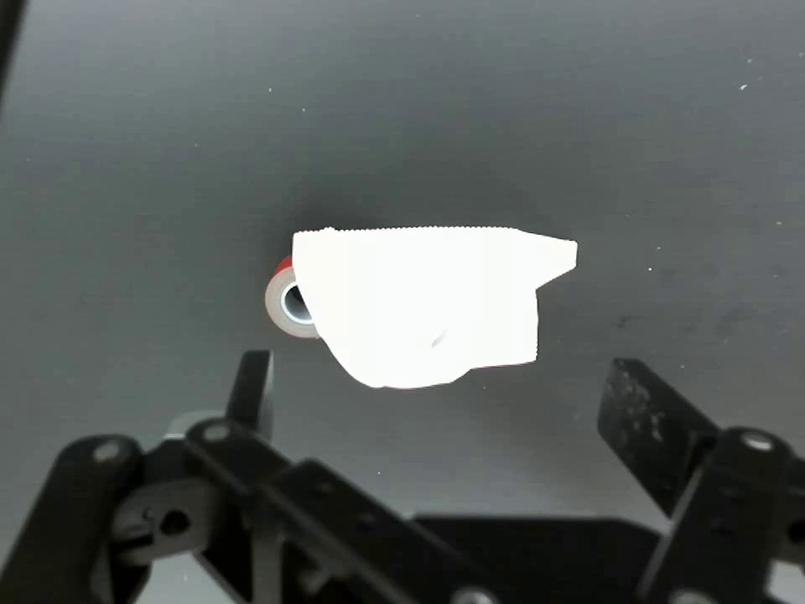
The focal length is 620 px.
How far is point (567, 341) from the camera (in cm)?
41.1
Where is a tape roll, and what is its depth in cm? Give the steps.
Position in the image: (286, 309)
Edge pixels: (275, 272), (297, 337)
Size in pixels = √((297 - 275)² + (337 - 272)²) = 69 px
Actual size ≈ 4.6 cm
Distance = focal length × actual size / size in pixels = 620 × 4.6 / 69 = 41.3 cm
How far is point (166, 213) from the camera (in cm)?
40.2
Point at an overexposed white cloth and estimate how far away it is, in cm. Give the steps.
Position in the image: (420, 299)
Edge pixels: (307, 307), (536, 307)
Size in pixels = 536 - 307 = 229 px
Actual size ≈ 14.9 cm
Distance = focal length × actual size / size in pixels = 620 × 14.9 / 229 = 40.3 cm
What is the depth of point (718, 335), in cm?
39.6
